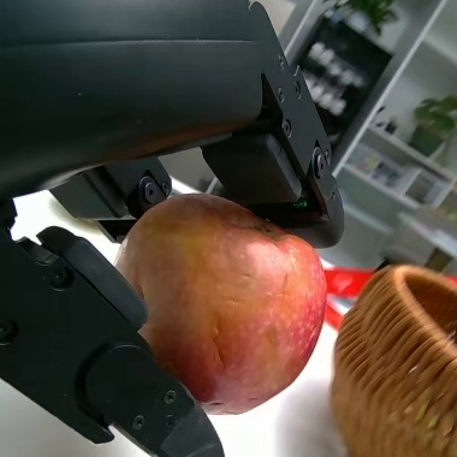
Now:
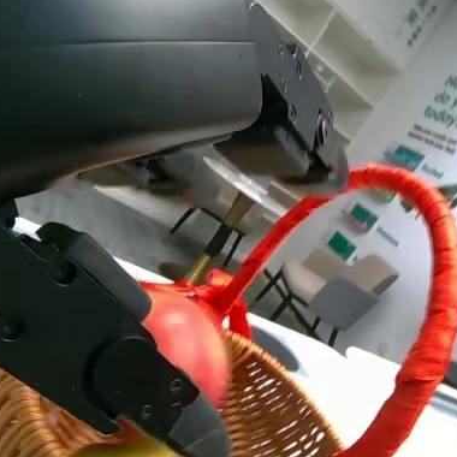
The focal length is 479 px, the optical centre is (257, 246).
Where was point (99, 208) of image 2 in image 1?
hidden
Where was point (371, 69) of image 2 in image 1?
out of view
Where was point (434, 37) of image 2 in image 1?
out of view
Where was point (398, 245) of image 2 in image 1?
out of view
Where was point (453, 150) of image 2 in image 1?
out of view
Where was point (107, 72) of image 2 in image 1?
on the gripper
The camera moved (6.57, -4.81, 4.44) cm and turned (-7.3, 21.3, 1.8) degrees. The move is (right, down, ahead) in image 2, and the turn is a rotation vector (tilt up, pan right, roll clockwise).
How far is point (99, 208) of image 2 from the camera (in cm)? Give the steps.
Same point in image 1: hidden, so can't triangulate
Depth by eye: about 302.0 cm
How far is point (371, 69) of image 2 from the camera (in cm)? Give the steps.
Same point in image 1: out of view, so can't triangulate
Depth by eye: about 406.4 cm
